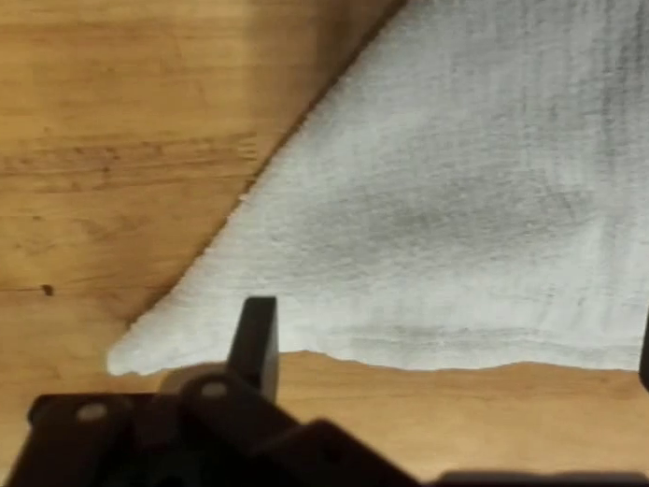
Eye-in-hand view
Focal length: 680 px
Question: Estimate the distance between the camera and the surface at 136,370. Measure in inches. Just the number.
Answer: 12.1

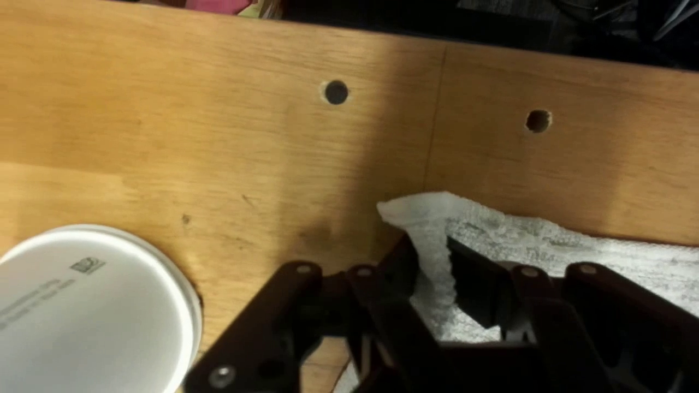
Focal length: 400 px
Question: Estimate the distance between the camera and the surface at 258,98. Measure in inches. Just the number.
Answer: 6.1

